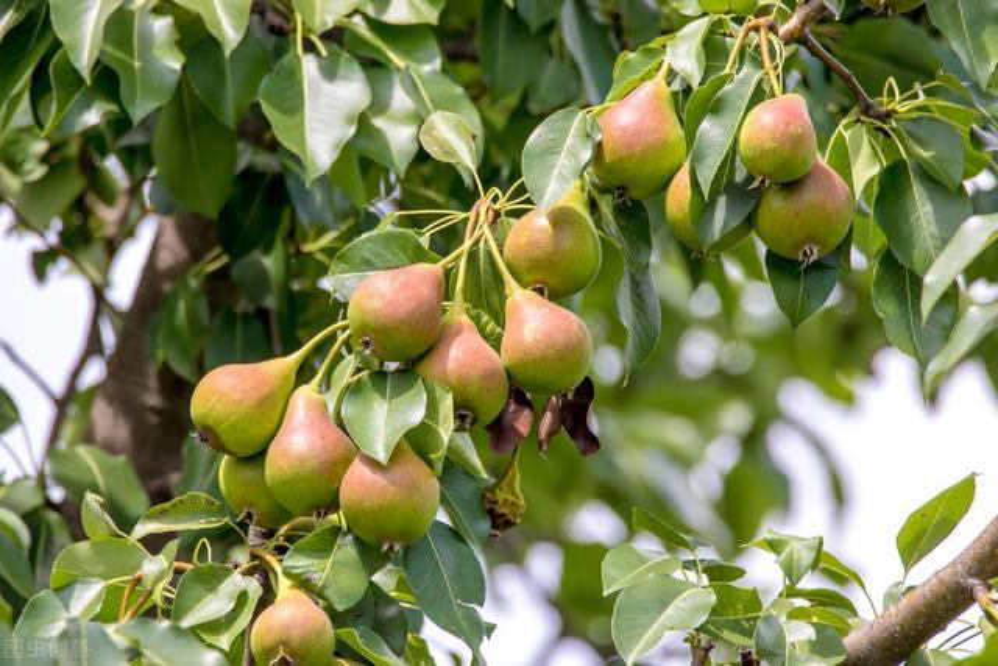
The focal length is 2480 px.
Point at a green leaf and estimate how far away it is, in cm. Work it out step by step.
Location: (315, 105)
Edge pixels: (307, 181), (326, 44)
Size in the image = √((326 - 307)² + (181 - 44)²) = 138 px
Actual size ≈ 8.6 cm
Depth = focal length · actual size / size in the image = 2480 · 8.6 / 138 = 154.6 cm
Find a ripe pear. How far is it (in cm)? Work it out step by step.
Location: (307, 454)
Edge pixels: (303, 515), (312, 387)
Size in the image = √((312 - 303)² + (515 - 387)²) = 128 px
Actual size ≈ 6.5 cm
Depth = focal length · actual size / size in the image = 2480 · 6.5 / 128 = 125.9 cm
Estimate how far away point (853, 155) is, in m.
1.420
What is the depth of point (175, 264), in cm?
204.5
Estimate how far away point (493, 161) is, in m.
1.928
